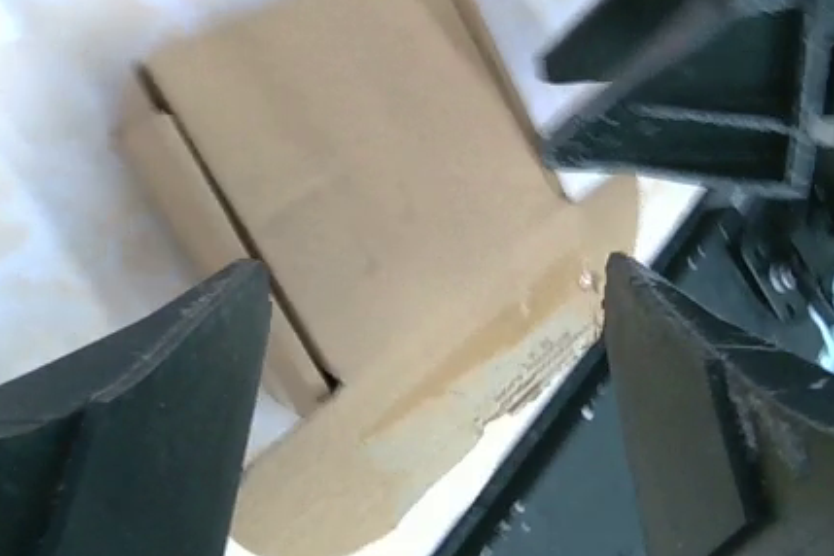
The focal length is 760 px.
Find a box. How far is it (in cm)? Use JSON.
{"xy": [337, 137], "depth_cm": 21.9}
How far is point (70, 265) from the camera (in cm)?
23.5
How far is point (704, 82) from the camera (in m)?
0.227
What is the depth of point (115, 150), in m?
0.246
